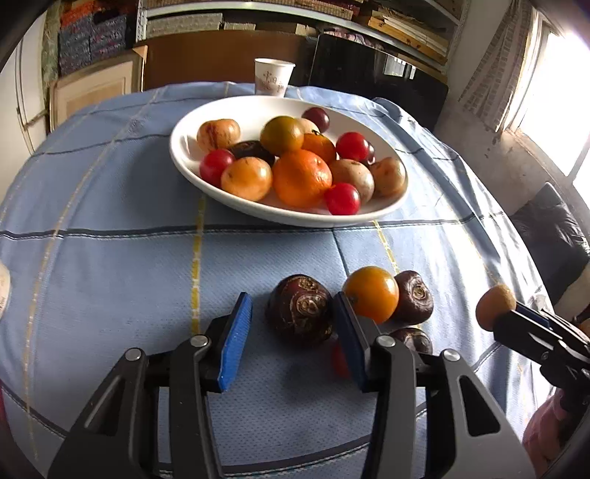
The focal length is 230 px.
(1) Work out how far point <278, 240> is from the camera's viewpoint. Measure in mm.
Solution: Around 174 millimetres.
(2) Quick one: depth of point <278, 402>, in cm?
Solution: Roughly 10.5 centimetres from the viewpoint.
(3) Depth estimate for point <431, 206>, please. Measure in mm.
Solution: That's 258 millimetres.
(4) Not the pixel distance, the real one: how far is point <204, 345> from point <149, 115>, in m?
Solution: 0.387 metres or so.
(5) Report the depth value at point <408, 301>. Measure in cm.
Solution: The camera is 13.9 centimetres from point <408, 301>.
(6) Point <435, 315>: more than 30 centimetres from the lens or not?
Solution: No
